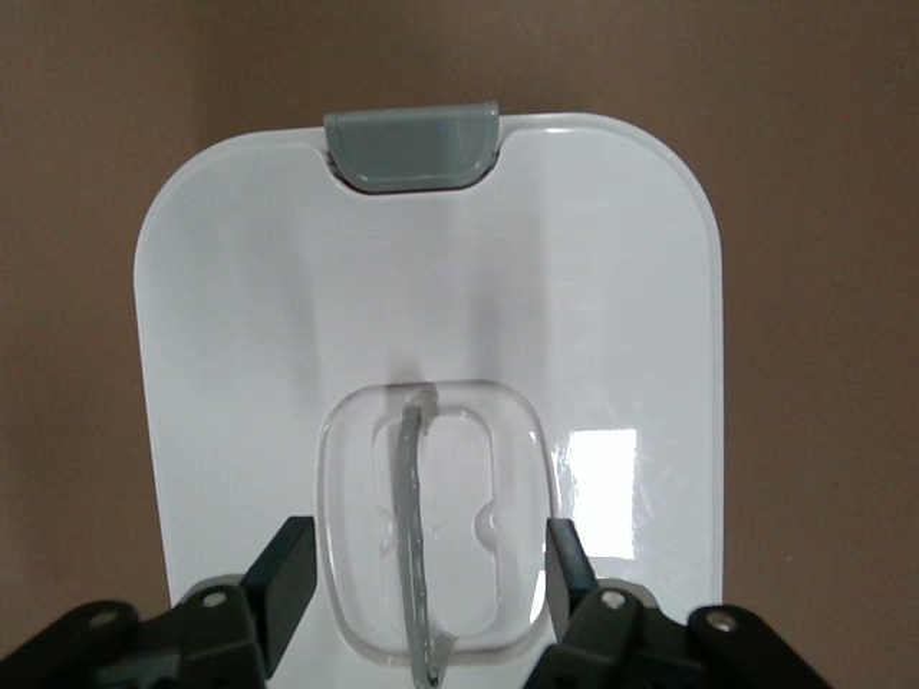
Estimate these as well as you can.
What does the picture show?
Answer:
A robot's black gripper is poised over a white lid with rounded corners, a grey latch and a grey handle, against a brown surface.
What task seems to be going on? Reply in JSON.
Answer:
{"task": "reaching for the grey handle on a white lid, perhaps to grasp or lift it"}
If I wanted my jaws lined up with the grey clip at (414, 142), how far would I slide sideways?
Answer:
8 millimetres left
What forward advance puts the fingertips level with the grey clip at (414, 142)?
Answer:
50 millimetres
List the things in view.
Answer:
A white lid with a grey latch and a grey handle, two black gripper fingers and a brown surface.
